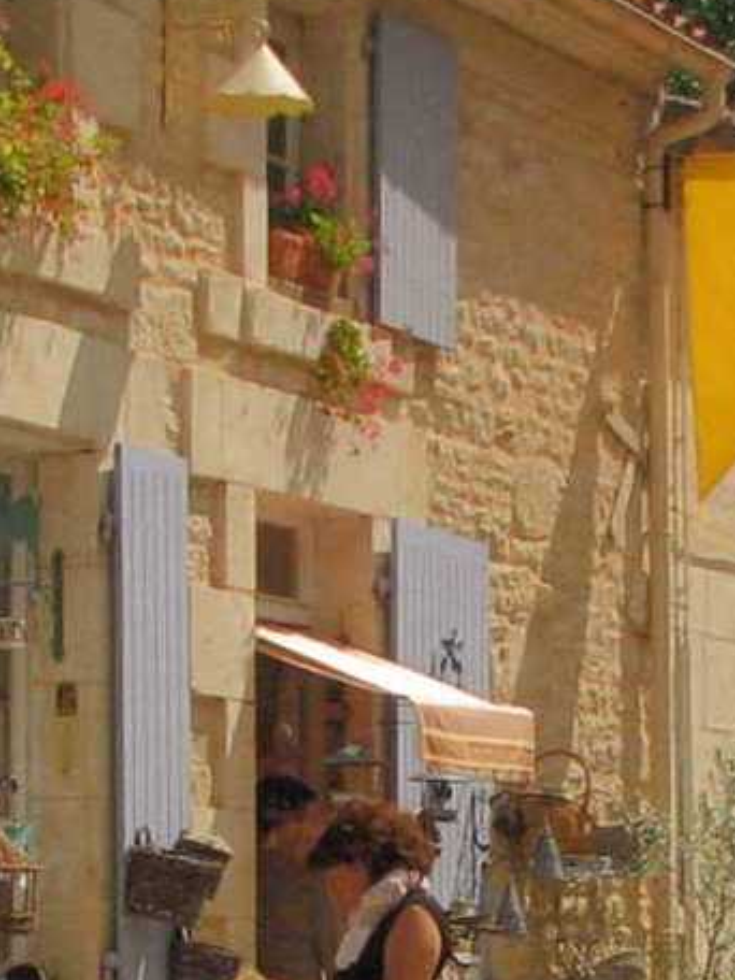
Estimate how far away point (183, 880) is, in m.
11.938
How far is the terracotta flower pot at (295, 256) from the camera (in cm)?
1309.4
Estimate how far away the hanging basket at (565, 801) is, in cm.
1431.2
